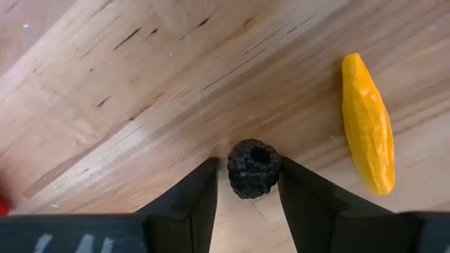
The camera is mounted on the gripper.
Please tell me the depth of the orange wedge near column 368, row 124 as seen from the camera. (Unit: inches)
3.5 inches

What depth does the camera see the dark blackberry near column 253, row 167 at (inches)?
3.8 inches

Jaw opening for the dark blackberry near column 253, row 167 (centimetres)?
2.3 centimetres

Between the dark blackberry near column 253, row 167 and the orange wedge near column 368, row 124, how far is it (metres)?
0.049 metres

